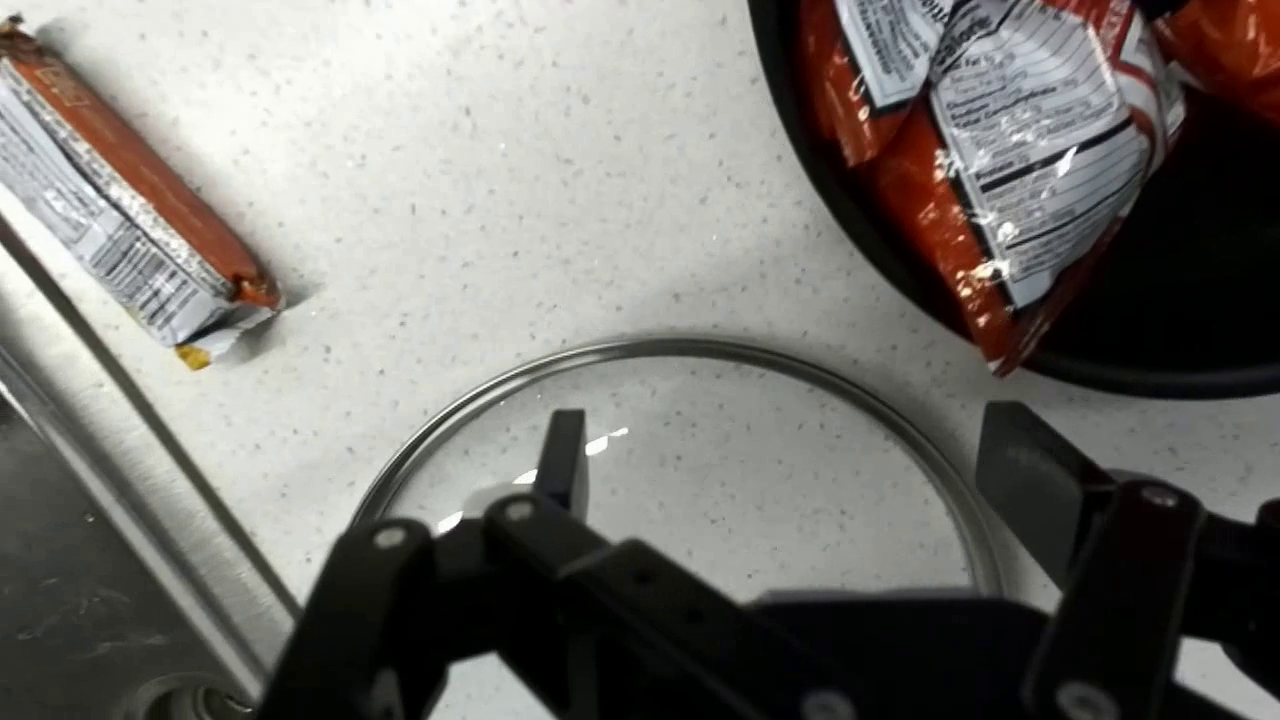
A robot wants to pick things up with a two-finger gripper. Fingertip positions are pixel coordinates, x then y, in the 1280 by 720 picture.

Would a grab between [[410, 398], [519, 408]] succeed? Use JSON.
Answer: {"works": false, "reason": "slips"}

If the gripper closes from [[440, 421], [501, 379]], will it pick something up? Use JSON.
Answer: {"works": false, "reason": "too_narrow"}

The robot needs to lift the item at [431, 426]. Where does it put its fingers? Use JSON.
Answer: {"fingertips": [[446, 369], [494, 430]]}

